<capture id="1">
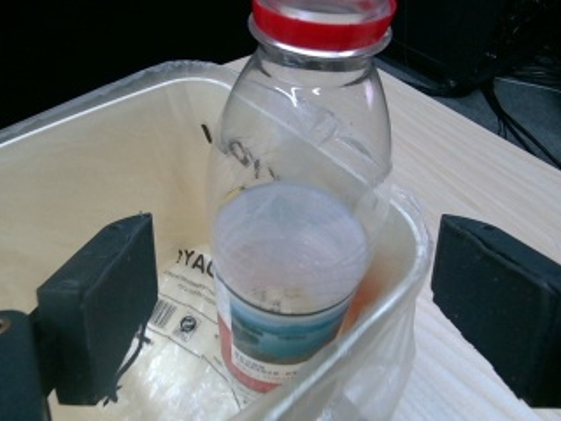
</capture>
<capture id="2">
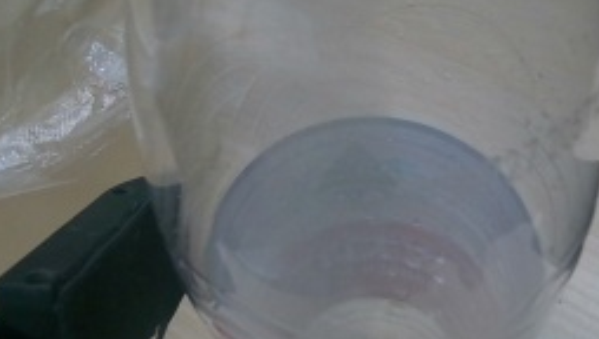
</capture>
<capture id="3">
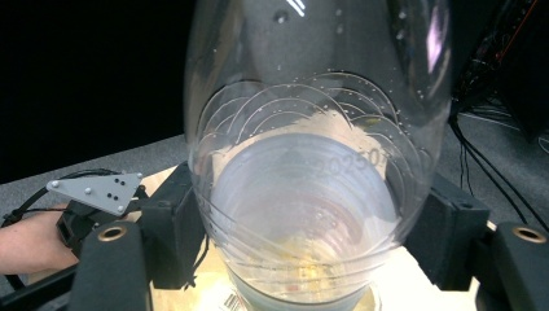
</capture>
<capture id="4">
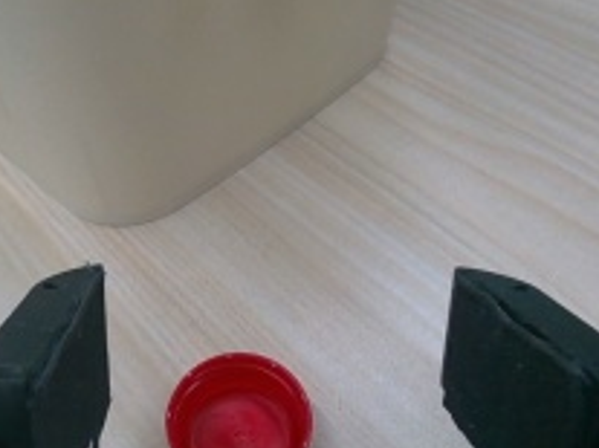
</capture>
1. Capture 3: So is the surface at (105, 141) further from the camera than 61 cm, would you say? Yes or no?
yes
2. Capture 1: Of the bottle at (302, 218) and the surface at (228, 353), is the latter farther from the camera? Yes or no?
yes
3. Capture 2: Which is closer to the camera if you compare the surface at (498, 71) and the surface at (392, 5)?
the surface at (498, 71)
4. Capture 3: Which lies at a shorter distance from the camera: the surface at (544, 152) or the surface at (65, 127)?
the surface at (65, 127)
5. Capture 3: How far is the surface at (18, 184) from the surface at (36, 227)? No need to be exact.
128 cm
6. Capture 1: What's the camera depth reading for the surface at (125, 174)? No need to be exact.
21 cm
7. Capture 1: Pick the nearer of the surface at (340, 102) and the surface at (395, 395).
the surface at (340, 102)
